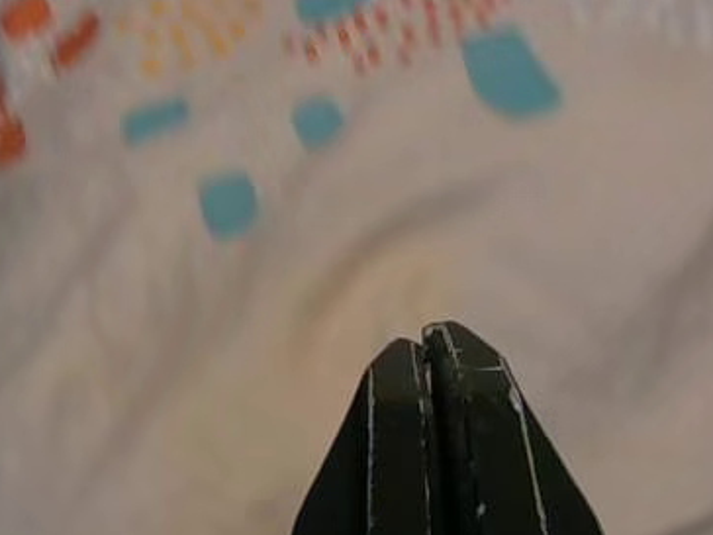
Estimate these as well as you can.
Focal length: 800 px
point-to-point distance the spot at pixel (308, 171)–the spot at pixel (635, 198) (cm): 9
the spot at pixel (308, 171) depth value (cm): 23
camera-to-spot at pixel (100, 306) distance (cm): 24
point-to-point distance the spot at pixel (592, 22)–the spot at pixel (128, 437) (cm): 19
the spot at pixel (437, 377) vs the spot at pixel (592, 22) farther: spot at pixel (592, 22)
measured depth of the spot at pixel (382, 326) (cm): 21
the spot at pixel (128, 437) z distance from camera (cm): 21
